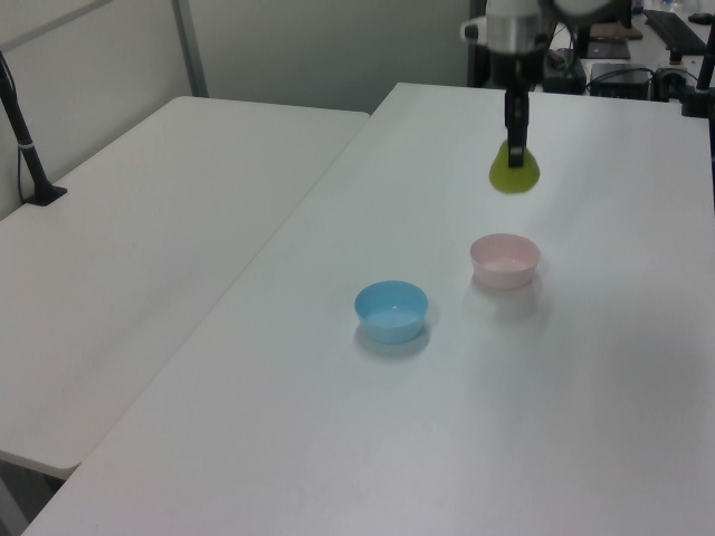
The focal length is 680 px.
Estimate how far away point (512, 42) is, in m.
0.92
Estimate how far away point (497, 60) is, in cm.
95.6
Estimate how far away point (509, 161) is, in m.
1.03
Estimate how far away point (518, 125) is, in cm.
96.4
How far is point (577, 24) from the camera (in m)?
0.82
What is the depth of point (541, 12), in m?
0.91
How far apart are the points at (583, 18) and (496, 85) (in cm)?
18.9
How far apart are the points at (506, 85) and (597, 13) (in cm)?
18.5
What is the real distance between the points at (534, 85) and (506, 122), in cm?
6.6
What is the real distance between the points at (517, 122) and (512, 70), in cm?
7.1
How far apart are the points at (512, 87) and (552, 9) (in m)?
0.16
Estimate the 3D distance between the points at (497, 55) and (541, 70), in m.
0.07
